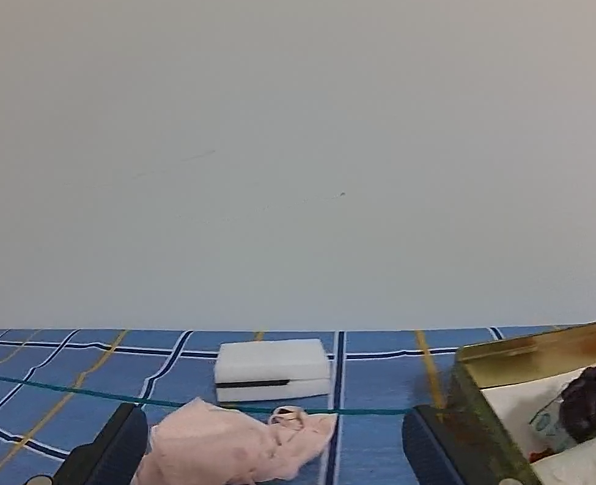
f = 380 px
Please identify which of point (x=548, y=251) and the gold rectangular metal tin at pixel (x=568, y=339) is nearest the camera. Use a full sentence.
Of the gold rectangular metal tin at pixel (x=568, y=339) and point (x=548, y=251), the one nearer the lens is the gold rectangular metal tin at pixel (x=568, y=339).
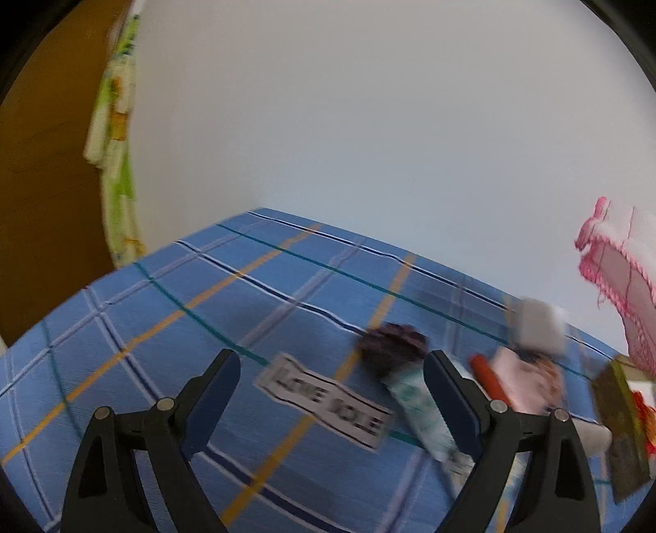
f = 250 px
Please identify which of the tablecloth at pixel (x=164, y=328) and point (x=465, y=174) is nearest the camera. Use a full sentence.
Of point (x=465, y=174) and the tablecloth at pixel (x=164, y=328), the one nearer the lens is the tablecloth at pixel (x=164, y=328).
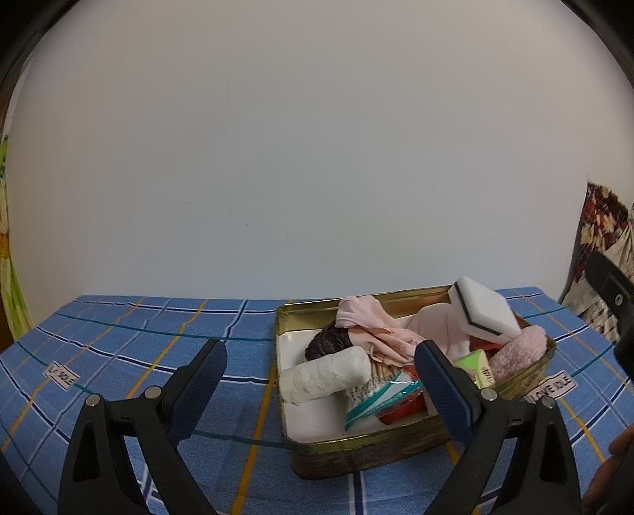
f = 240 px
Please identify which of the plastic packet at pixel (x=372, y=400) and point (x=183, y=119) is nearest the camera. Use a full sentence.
Of point (x=183, y=119) and the plastic packet at pixel (x=372, y=400), the one nearer the lens is the plastic packet at pixel (x=372, y=400).
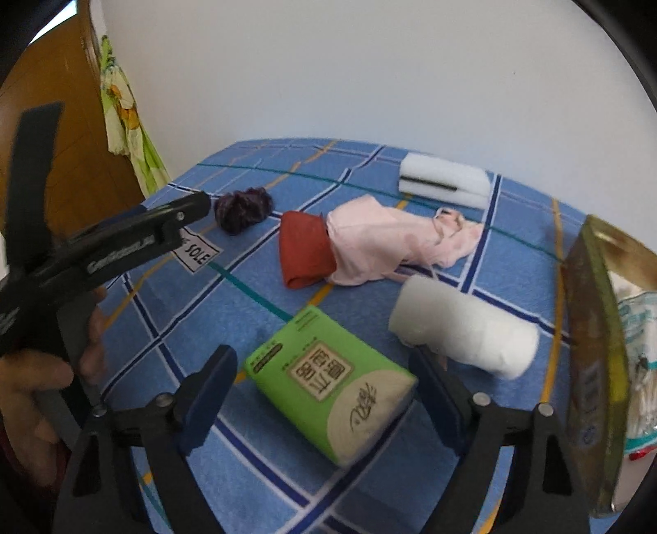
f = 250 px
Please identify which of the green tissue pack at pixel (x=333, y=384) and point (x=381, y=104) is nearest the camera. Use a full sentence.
Of point (x=381, y=104) and the green tissue pack at pixel (x=333, y=384), the one nearer the lens is the green tissue pack at pixel (x=333, y=384).
